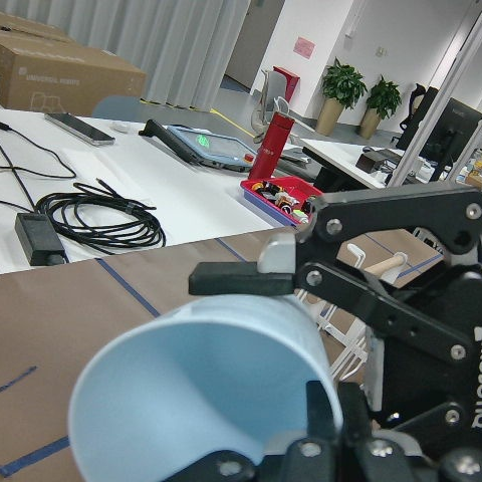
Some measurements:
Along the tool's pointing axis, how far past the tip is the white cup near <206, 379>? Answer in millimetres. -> 33 millimetres.
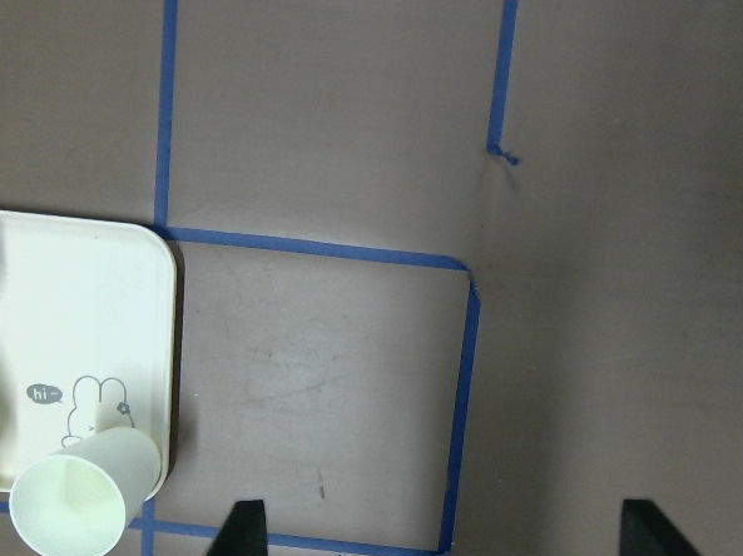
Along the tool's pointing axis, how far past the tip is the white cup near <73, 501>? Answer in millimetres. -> 259 millimetres.
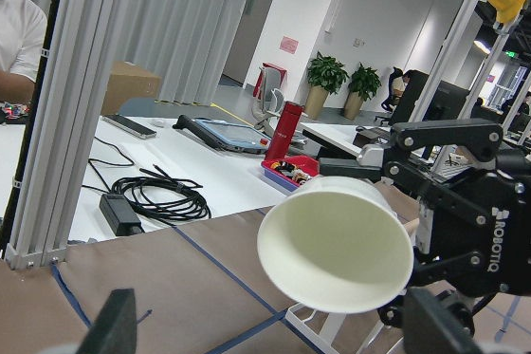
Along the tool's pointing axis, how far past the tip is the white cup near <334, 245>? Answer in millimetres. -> 158 millimetres.
